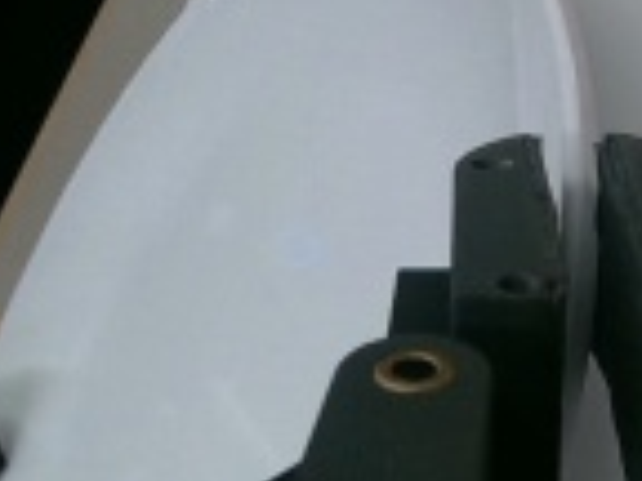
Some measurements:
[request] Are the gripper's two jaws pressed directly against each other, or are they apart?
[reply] Apart, on either side of a white edge
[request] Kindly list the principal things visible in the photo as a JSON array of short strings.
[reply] ["large white object with a curved edge", "dark gripper jaws", "brass-coloured ring", "brownish surface", "black area in the upper left corner"]
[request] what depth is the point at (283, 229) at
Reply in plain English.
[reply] Looks like 21.8 cm.
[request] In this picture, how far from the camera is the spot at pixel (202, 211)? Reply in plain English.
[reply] It's roughly 23.8 cm from the lens.
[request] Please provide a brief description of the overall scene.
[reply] A large, smooth, white object with a curved outline fills most of the view. Dark gripper parts, one of which has a brass-coloured ring around a hole, are at the right, with the object's raised edge running between the jaws. A strip of brownish surface and a black area are visible at the upper left.
